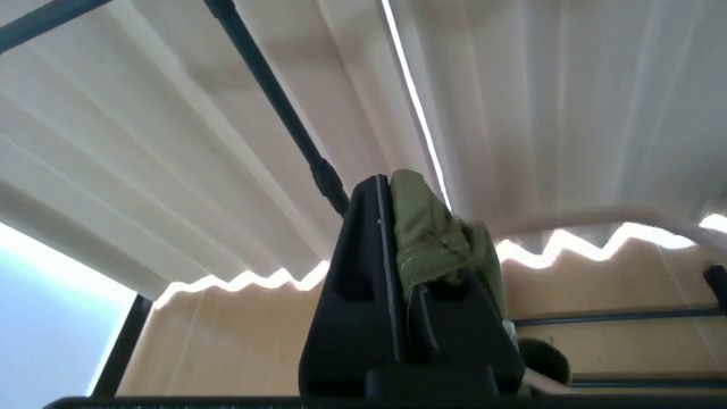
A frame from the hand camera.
Tell me if point (253, 201) is farther away than point (228, 383). (yes/no)

No.

Tell me how far into the scene point (603, 165) sits, measured from the camera. (in millimetres)

Around 787 millimetres.

What distance separates point (650, 177) from the camera? (in millimetres)

Around 836 millimetres.

What's the distance to point (36, 218) from the camera position? (in millimetres)

Around 1129 millimetres.

